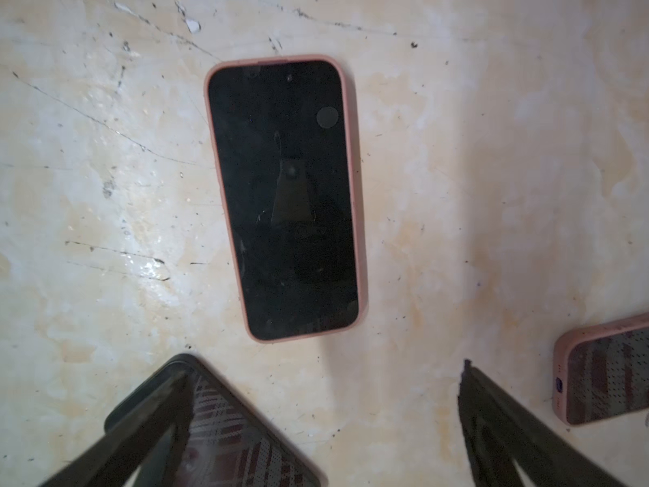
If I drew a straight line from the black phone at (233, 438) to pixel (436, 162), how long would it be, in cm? Roughly 21.6 centimeters.
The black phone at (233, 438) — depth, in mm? Roughly 185 millimeters.
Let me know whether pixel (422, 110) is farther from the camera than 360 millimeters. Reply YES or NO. NO.
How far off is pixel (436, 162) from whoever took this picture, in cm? Roughly 17.0 centimeters.
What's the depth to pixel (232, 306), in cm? Roughly 17.5 centimeters.
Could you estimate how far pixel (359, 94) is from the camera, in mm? Roughly 157 millimeters.
